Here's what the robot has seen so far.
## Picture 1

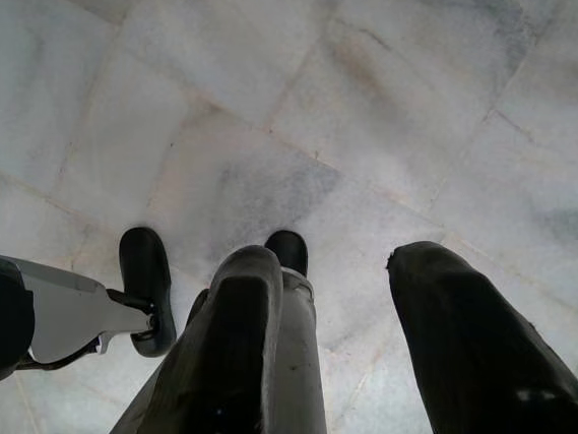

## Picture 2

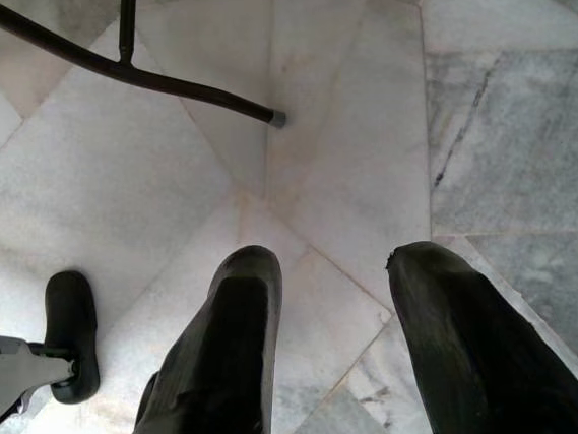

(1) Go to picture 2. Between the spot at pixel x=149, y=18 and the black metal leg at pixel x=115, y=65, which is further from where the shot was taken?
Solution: The spot at pixel x=149, y=18
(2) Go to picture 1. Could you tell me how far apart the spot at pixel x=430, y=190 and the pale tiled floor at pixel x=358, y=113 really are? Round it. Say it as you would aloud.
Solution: Sixteen centimetres
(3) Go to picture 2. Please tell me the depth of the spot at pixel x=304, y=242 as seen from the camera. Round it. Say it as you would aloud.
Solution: Sixty-three centimetres
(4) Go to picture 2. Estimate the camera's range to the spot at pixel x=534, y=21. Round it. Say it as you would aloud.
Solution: Sixty-five centimetres
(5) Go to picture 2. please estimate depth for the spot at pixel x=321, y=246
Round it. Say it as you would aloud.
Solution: Sixty-three centimetres
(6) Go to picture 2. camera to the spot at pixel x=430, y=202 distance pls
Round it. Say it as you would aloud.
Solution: Sixty-four centimetres
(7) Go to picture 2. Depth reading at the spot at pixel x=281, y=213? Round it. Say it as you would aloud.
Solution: Sixty-three centimetres
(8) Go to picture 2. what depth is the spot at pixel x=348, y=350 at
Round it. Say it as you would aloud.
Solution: Sixty-four centimetres
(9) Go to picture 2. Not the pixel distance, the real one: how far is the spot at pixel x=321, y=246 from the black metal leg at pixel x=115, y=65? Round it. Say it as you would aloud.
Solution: Thirty-seven centimetres
